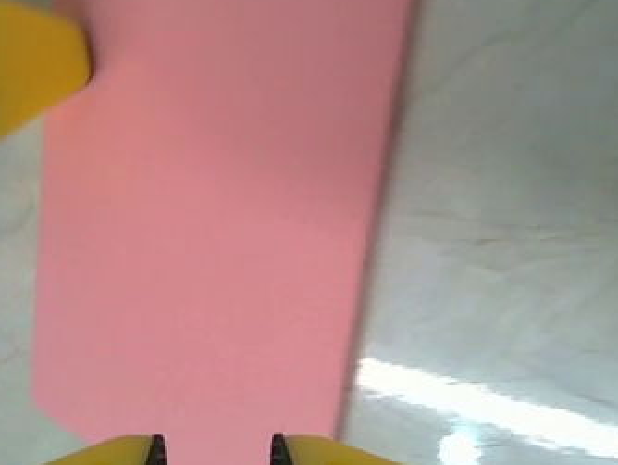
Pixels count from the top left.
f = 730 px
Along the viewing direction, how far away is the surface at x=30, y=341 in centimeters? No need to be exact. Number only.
21
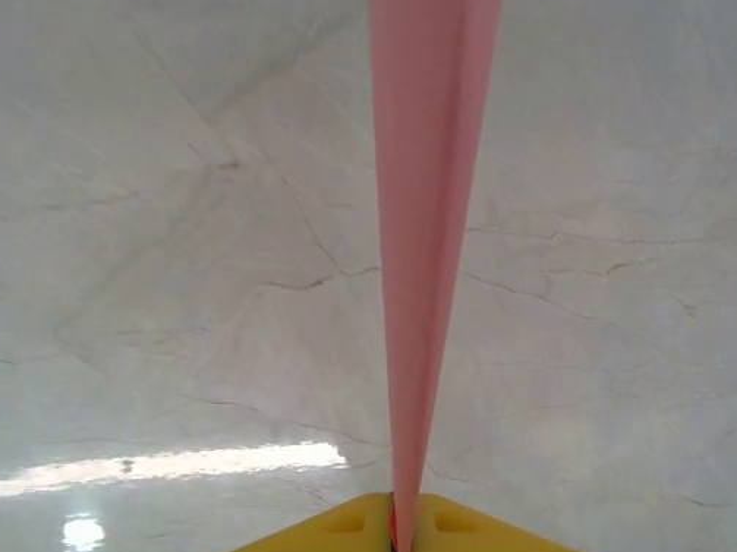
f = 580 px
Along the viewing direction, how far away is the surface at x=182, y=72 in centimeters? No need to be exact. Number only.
21
